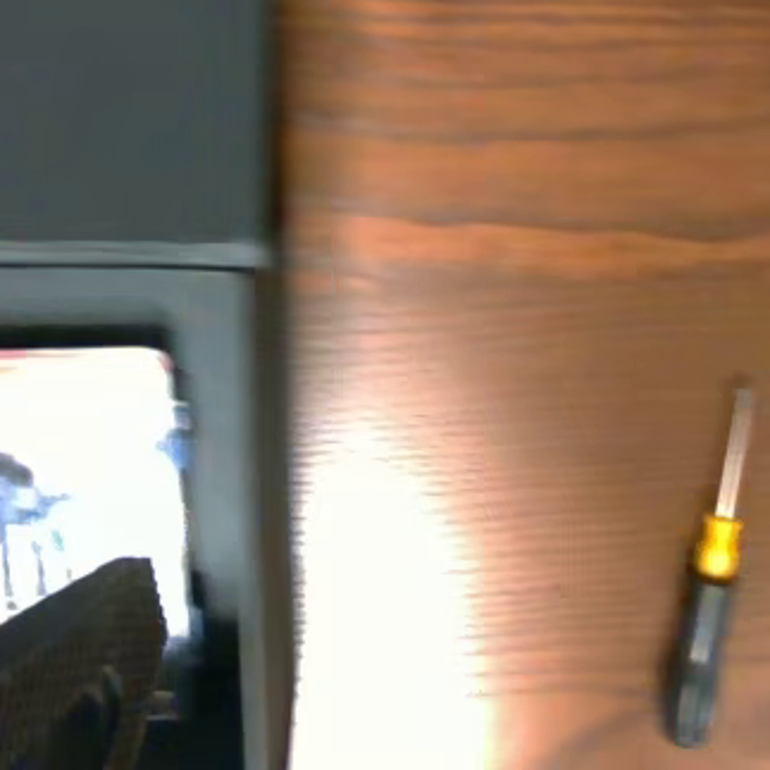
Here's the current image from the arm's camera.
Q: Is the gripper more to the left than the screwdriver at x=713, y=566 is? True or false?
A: true
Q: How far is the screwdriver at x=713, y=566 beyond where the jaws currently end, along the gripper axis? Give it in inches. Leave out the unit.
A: 6.1
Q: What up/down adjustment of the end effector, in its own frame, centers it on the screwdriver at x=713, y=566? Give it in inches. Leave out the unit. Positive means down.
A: 5.0
